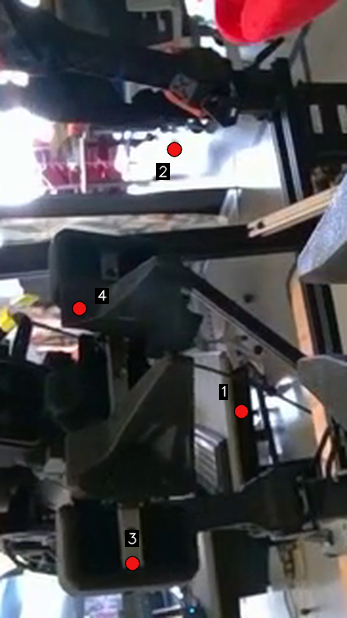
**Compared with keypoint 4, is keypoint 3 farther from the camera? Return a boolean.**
False

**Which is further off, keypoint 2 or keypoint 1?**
Keypoint 2.

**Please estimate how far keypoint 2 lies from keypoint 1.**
Around 399.7 centimeters.

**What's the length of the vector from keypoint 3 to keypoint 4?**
Around 12.5 centimeters.

